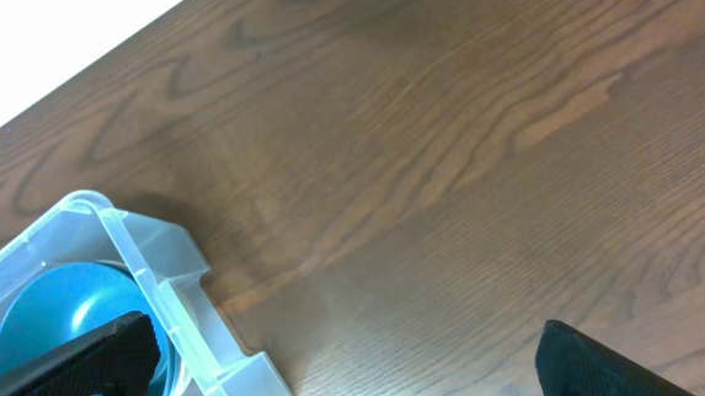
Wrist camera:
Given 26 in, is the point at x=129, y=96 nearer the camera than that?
yes
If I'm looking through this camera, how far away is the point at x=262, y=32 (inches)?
17.5
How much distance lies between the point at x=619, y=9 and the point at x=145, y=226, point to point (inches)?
18.9
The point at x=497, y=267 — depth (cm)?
38.4
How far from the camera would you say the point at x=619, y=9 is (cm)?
38.8
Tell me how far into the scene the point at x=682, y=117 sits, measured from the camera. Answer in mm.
371
